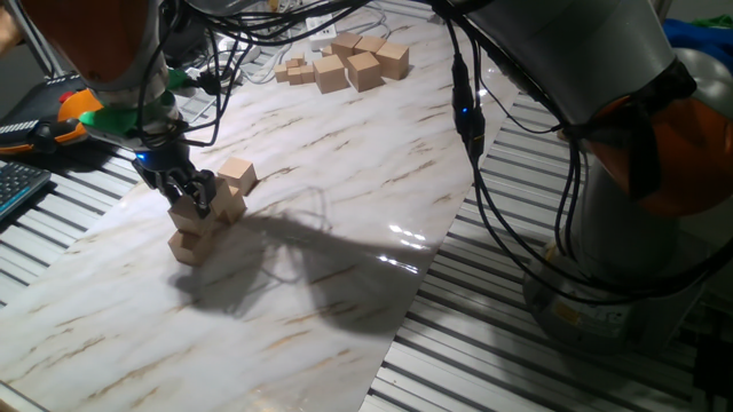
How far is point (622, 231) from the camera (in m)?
0.655
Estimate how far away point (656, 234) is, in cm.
64.7
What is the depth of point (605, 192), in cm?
66.9
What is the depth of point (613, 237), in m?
0.658
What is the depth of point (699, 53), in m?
0.550
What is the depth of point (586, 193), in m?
0.685
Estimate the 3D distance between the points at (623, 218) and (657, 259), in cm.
6.3
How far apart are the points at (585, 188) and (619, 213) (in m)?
0.052
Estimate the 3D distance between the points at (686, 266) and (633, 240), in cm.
9.0
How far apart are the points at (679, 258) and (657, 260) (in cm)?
3.2
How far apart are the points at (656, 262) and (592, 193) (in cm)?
11.2
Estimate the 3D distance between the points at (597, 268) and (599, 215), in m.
0.068
